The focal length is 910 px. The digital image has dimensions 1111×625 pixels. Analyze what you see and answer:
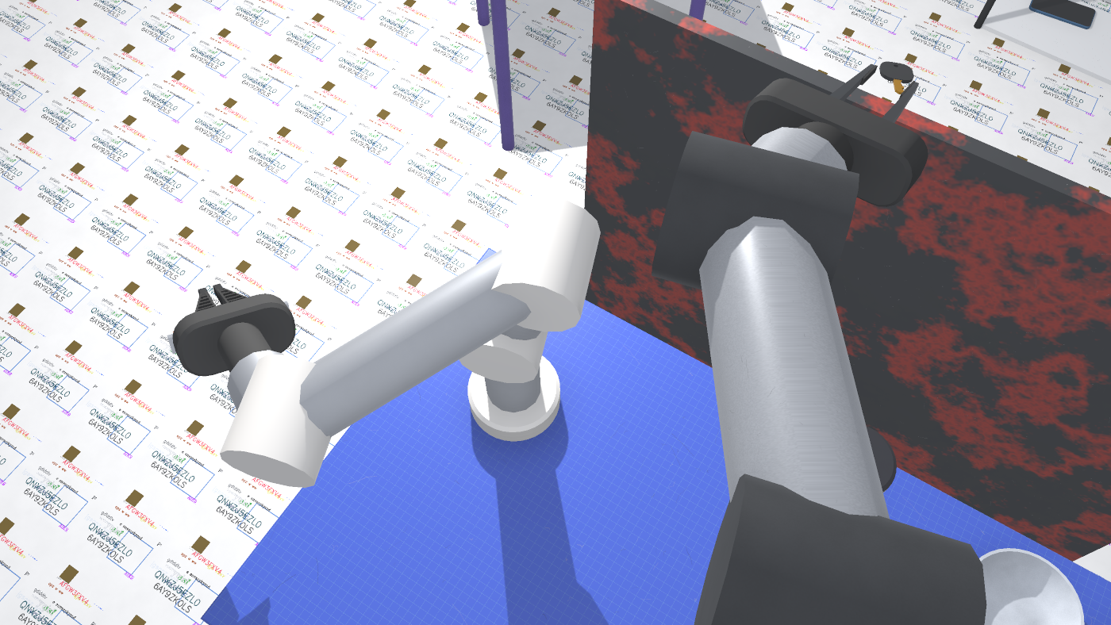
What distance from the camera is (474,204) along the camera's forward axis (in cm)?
192.7

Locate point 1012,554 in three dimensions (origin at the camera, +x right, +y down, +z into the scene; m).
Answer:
(0.451, 0.239, 0.903)

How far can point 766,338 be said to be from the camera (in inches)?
19.78

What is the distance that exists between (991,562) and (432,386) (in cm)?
60.2

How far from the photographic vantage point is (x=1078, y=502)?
1296mm

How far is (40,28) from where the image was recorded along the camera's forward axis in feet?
7.112

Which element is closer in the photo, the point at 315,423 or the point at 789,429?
the point at 789,429

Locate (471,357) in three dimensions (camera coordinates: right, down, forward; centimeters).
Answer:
(-7.6, 4.1, 83.1)

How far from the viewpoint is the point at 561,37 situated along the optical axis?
7.070ft

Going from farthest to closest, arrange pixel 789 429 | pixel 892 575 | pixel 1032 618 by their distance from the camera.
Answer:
pixel 1032 618, pixel 789 429, pixel 892 575

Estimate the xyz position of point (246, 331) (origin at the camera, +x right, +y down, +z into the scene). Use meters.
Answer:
(-0.277, 0.017, 0.818)

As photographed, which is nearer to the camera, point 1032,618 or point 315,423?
point 315,423

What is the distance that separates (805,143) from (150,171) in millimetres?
1718

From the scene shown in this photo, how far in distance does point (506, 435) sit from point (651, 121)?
1.494 ft

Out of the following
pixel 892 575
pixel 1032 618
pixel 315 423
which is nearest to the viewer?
pixel 892 575

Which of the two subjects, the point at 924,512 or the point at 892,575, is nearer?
the point at 892,575

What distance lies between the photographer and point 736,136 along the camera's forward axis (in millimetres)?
1096

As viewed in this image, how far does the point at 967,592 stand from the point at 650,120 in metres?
0.849

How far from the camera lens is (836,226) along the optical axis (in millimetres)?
553

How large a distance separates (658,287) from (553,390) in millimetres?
544

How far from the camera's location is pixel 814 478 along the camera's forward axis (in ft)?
1.454

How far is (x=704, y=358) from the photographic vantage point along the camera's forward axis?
5.177ft

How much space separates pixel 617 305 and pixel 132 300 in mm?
973
